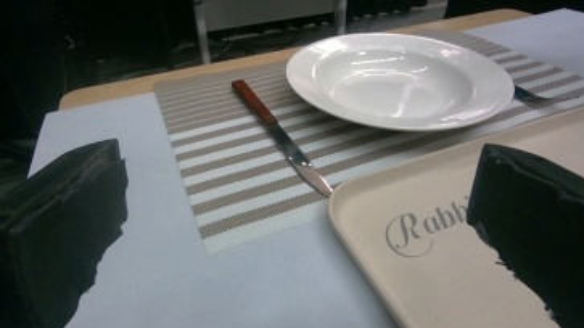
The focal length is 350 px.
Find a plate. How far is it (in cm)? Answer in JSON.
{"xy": [393, 81], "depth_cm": 39.1}
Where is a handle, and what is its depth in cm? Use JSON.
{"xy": [253, 103], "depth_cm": 36.3}
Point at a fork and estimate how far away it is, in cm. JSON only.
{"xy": [525, 97], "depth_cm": 36.2}
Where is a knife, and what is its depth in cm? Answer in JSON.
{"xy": [295, 156], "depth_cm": 30.0}
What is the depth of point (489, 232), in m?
0.081
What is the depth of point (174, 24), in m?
2.133
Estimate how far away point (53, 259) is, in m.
0.064
